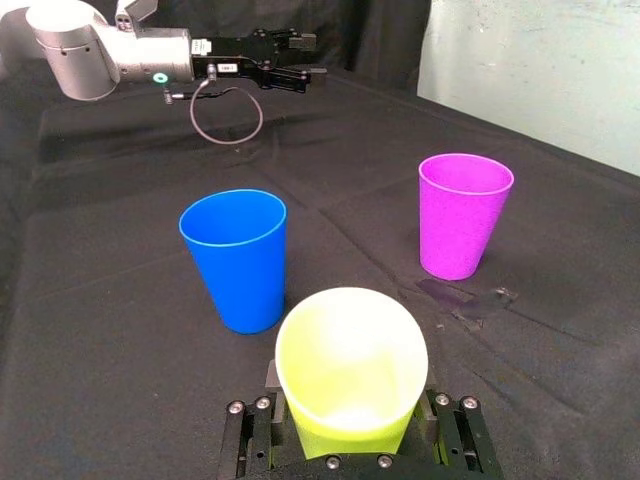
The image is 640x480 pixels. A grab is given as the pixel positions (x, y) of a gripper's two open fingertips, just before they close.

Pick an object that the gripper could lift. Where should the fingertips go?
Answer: [[401, 199], [520, 218]]

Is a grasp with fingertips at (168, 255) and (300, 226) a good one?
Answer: Yes

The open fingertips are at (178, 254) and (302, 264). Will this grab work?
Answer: Yes

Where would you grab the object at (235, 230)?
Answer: [[173, 267], [305, 242]]

